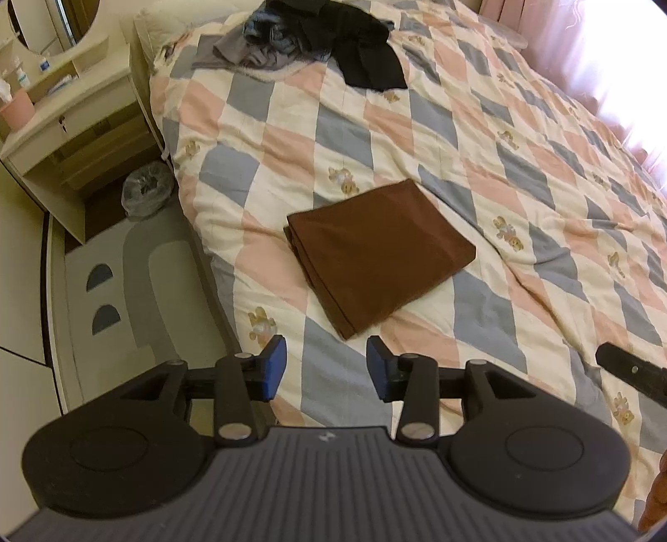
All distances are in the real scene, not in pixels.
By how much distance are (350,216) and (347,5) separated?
648 millimetres

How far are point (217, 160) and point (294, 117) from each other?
20.4 cm

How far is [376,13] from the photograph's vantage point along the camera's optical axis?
86.1 cm

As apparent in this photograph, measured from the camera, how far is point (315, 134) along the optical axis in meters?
0.621

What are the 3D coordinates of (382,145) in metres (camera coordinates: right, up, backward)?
(0.104, 0.266, -0.621)

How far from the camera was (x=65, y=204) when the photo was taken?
3.458ft

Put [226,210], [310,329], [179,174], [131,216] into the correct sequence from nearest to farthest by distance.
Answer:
1. [310,329]
2. [226,210]
3. [179,174]
4. [131,216]

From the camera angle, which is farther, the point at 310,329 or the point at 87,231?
the point at 87,231

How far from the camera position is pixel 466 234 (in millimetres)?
529

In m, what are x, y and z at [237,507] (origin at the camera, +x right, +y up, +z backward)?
(-0.016, -0.040, -0.040)

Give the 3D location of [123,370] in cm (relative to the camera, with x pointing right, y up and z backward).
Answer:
(-76.3, -36.3, -90.3)

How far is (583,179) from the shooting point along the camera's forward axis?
618 millimetres

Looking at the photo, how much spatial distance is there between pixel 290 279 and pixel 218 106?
496mm

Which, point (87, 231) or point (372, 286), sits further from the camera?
point (87, 231)

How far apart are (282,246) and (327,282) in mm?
109

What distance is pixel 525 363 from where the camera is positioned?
0.415 meters

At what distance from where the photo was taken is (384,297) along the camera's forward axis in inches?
17.25

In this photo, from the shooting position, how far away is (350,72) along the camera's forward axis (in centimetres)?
69.5

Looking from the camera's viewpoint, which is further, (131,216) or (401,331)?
(131,216)

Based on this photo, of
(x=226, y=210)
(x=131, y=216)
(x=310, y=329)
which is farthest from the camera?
(x=131, y=216)

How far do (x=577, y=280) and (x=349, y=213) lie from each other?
0.498 meters

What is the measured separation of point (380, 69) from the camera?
70.6 cm

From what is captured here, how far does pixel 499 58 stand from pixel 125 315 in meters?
1.768
